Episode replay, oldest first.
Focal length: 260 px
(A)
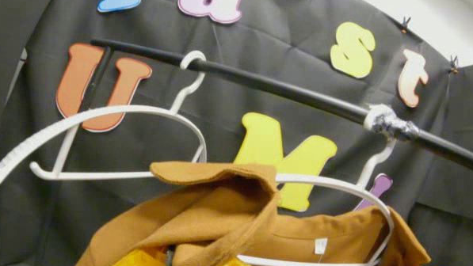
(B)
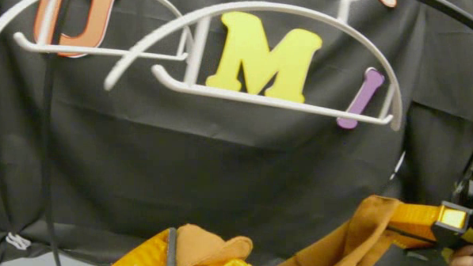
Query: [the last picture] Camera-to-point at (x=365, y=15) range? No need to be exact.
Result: About 724 millimeters.
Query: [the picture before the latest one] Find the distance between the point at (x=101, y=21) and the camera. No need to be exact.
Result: About 716 millimeters.
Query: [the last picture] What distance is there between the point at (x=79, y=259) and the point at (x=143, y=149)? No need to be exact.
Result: About 827 millimeters.
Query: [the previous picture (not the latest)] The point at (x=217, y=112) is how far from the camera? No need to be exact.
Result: About 730 millimeters.
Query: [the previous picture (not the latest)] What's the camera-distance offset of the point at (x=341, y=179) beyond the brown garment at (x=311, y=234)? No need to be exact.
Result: About 559 millimeters.
